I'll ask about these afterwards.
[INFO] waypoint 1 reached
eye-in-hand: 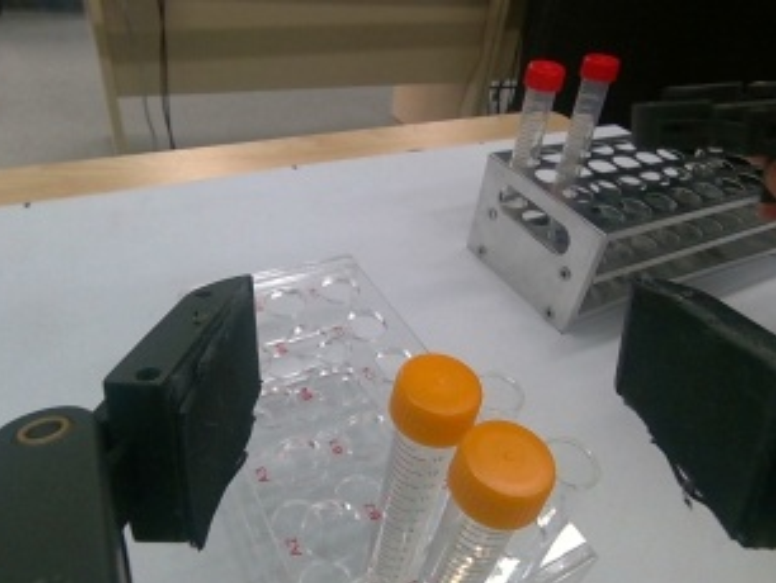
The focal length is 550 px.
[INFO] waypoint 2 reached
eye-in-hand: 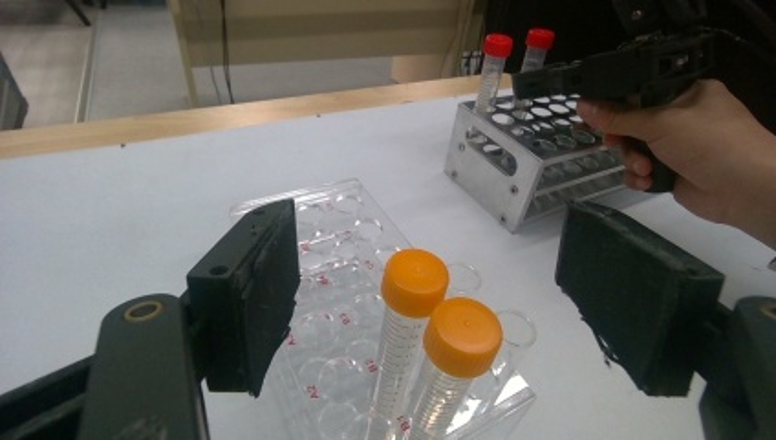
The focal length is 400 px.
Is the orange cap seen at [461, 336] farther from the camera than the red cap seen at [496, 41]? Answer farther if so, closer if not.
closer

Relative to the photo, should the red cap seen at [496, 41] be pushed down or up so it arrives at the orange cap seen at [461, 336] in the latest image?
down

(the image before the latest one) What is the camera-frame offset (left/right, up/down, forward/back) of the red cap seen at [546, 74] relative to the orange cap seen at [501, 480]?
right: 7 cm; up: 16 cm; forward: 20 cm

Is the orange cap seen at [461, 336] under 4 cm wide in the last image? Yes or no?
yes

